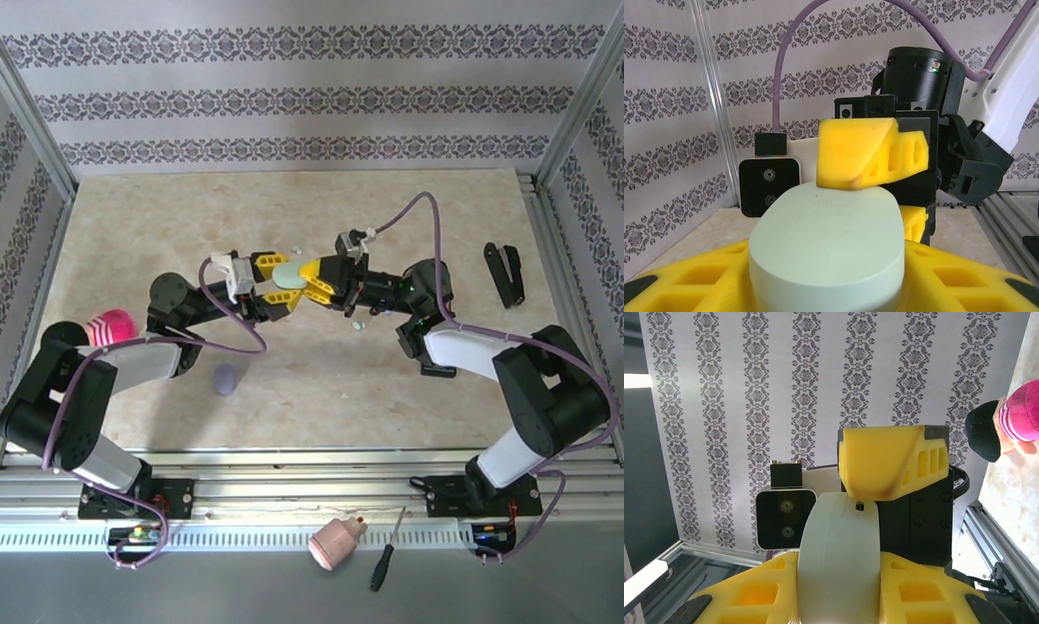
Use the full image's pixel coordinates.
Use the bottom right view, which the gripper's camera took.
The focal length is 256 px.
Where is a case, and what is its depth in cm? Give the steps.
Pixel: (838, 559)
Edges: (798, 558), (880, 558)
Size in pixels = 880 - 798 = 82 px
Physical size ≈ 2.6 cm
Depth = focal length * physical size / size in pixels = 256 * 2.6 / 82 = 8.1 cm
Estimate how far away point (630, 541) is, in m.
2.224
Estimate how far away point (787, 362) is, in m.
0.660
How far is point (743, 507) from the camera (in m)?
0.828
